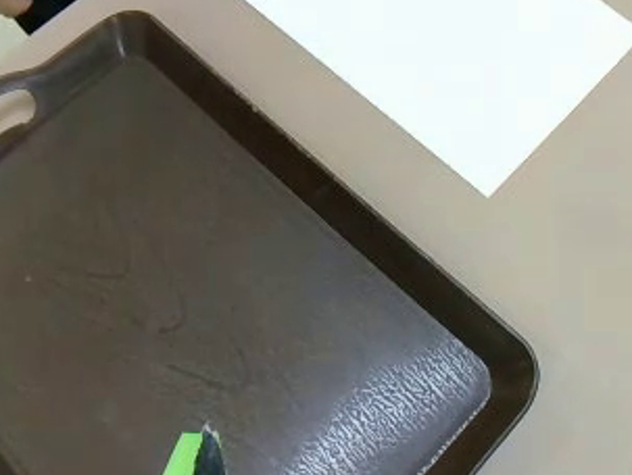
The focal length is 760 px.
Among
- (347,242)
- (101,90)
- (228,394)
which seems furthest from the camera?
(101,90)

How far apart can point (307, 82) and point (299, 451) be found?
0.256 metres

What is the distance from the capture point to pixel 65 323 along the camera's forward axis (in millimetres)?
458

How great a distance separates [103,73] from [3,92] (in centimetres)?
7.5

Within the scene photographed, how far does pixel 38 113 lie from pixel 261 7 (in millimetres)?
186

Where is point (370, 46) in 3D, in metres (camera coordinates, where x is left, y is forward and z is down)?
(-0.038, 0.545, -0.141)

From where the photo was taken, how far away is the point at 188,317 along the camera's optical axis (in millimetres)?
459

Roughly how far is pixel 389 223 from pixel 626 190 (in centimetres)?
18.0

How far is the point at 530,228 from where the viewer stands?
1.600 ft

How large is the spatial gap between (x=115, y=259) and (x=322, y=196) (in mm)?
138

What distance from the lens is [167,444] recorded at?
1.406ft

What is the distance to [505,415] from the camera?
419 mm

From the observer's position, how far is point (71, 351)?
1.477 feet

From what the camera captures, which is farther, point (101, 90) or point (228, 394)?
point (101, 90)

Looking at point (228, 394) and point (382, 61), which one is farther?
point (382, 61)

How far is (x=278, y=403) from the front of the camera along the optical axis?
43.9 cm

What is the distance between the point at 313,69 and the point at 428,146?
10.2cm

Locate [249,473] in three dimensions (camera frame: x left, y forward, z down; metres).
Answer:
(0.041, 0.423, 0.136)

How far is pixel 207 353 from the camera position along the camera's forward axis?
45.0cm

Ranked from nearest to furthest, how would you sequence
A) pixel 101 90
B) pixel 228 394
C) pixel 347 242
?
pixel 228 394
pixel 347 242
pixel 101 90

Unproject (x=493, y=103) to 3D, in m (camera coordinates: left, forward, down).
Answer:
(-0.126, 0.526, -0.097)

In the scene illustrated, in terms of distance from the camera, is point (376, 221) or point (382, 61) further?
point (382, 61)

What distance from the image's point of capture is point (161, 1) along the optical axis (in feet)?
1.846
